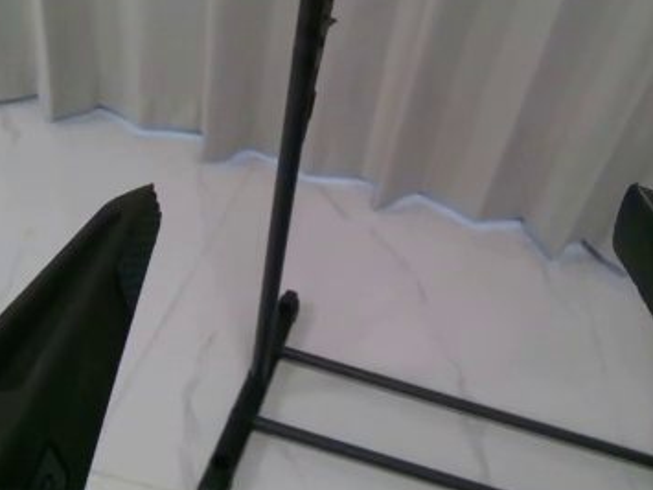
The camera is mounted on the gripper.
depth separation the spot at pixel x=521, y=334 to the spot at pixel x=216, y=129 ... 17.9 cm
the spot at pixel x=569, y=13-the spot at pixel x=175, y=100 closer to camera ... the spot at pixel x=569, y=13
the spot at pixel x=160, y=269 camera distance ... 111.1 cm
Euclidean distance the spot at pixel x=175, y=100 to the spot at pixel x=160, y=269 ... 45.7 cm
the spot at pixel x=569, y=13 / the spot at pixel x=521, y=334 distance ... 61.0 cm
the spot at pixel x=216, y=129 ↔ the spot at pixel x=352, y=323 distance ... 54.6 cm
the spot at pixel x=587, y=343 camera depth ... 116.6 cm
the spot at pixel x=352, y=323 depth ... 109.7 cm
